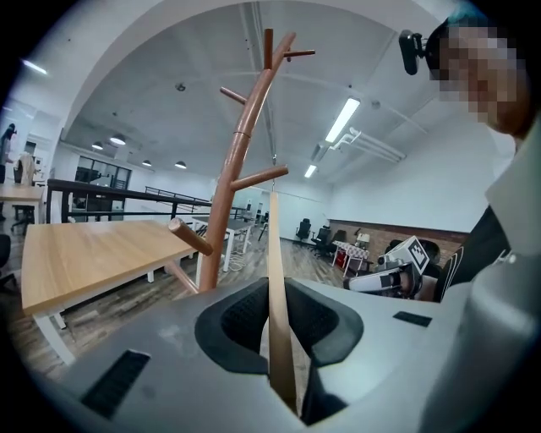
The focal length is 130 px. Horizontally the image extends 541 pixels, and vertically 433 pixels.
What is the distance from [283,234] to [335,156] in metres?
3.712

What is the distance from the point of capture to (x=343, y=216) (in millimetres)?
4057

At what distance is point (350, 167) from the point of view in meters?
3.625

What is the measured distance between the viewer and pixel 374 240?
239.8cm

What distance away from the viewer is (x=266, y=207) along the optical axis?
5.809 meters

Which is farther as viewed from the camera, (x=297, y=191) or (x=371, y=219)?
(x=297, y=191)

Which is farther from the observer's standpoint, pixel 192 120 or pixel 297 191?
pixel 297 191

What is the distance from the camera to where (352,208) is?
141.25 inches

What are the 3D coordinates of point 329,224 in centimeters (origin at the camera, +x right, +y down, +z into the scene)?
(247.0, 40.0, 538.2)

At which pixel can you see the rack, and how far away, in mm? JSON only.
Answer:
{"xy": [241, 161], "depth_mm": 190}

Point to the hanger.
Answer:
(275, 271)

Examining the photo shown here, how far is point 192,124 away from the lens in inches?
119.79

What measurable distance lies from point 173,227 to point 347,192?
4773mm

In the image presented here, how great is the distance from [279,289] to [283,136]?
4.044m

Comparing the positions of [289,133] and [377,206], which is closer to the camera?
[377,206]

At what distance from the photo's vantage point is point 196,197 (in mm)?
5186

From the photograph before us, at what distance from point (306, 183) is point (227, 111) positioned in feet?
13.423

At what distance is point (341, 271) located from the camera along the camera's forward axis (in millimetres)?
2971

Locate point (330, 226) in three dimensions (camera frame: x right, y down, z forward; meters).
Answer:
(2.443, 0.456, 5.149)
